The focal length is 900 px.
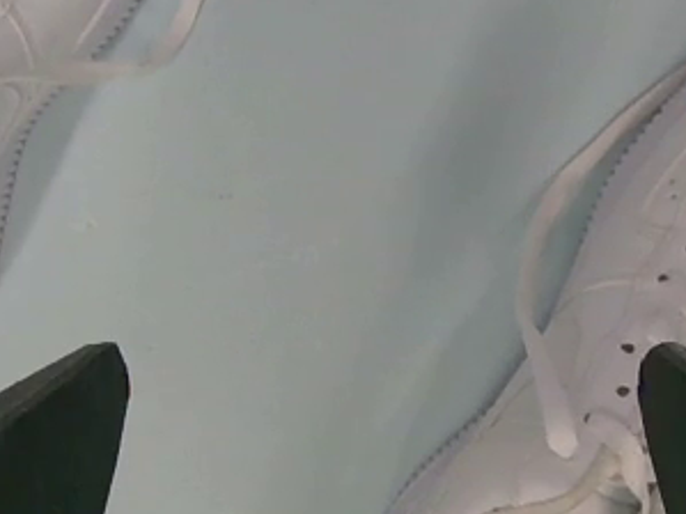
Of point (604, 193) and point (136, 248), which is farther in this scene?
point (136, 248)

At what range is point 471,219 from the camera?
0.360 meters

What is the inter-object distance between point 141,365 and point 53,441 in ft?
0.889

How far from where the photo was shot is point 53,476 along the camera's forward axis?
12.0 cm

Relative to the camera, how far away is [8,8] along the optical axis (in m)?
0.306

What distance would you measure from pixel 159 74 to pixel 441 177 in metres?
0.123

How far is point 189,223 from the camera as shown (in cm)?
37.7

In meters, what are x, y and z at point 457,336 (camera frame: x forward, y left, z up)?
(0.365, -0.047, -0.032)

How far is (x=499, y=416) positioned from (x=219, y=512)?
0.151 m

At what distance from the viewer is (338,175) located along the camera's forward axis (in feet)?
1.199

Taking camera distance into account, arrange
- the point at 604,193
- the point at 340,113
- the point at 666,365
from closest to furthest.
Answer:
1. the point at 666,365
2. the point at 604,193
3. the point at 340,113

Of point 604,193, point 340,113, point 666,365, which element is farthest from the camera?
point 340,113

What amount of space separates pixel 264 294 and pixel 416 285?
0.063 metres

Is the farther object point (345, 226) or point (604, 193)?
point (345, 226)

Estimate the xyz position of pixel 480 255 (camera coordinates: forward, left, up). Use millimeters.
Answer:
(361, -56, 0)

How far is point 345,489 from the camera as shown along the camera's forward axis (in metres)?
0.379

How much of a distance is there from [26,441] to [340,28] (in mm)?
275

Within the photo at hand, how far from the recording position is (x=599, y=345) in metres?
0.276

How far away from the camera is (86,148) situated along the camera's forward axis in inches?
14.93

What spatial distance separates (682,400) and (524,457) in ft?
0.449

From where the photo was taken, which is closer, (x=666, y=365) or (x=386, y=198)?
(x=666, y=365)

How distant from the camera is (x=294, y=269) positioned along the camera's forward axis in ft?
1.221

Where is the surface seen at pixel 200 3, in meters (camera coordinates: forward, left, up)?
(0.366, 0.057, 0.103)
